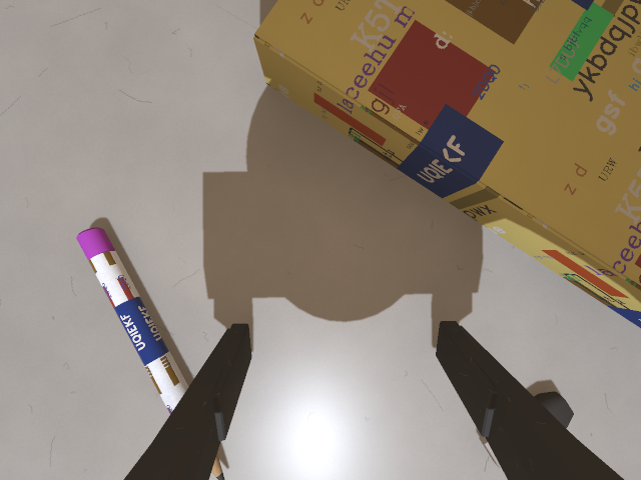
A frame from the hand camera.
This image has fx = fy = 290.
Find the depth of the book at (489, 114). Use a full sentence.
=> From the viewpoint of this photo, the book at (489, 114) is 10.7 centimeters away.
how far is it the pen at (136, 320) to the book at (489, 114)
Use a full sentence.
=> The vector from the pen at (136, 320) to the book at (489, 114) has a length of 15.9 centimeters.
Compute the depth of the surface at (423, 89) in camera coordinates. Use a full sentence.
=> Looking through the camera, the surface at (423, 89) is about 10.7 centimeters away.
Looking at this photo, what's the depth of the pen at (136, 320)? Use a full sentence.
=> The z-distance from the camera to the pen at (136, 320) is 12.1 centimeters.
Quick one: depth of the surface at (394, 97)? Use a full sentence.
=> The surface at (394, 97) appears at a camera distance of 10.6 centimeters.
